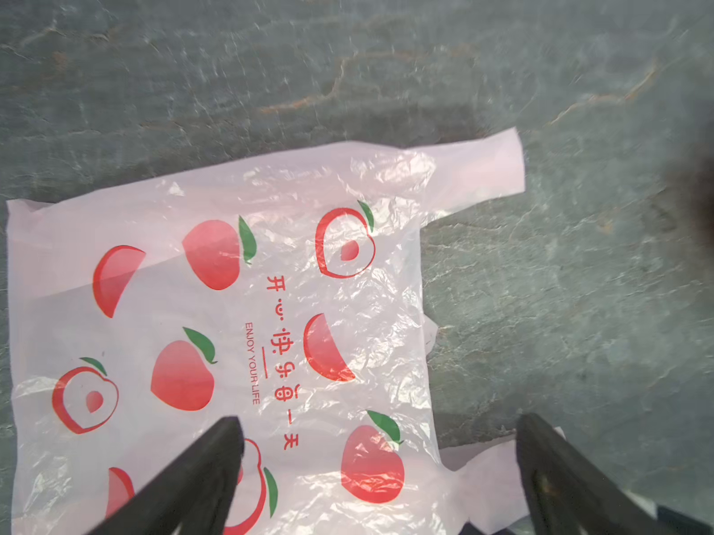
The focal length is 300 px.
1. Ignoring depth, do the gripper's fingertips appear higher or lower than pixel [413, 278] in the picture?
lower
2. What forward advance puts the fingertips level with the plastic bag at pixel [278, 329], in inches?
6.2
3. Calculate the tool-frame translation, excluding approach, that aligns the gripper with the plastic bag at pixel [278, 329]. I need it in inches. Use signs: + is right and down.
(-3.1, 3.2)
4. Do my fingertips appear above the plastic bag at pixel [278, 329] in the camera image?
no
